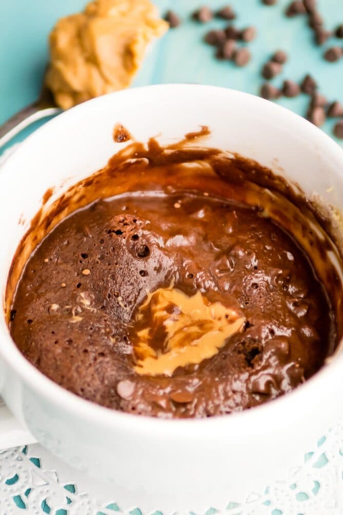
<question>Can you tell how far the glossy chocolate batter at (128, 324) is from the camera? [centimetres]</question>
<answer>26.2 centimeters</answer>
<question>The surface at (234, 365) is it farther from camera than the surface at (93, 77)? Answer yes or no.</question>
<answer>no</answer>
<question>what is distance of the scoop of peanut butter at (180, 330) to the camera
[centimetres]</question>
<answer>26.1 centimeters</answer>
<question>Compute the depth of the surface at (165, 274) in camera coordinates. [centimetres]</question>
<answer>27.3 centimeters</answer>
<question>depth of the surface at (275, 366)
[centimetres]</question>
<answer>25.0 centimeters</answer>
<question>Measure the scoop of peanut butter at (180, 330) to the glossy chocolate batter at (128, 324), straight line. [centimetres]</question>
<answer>1.4 centimeters</answer>
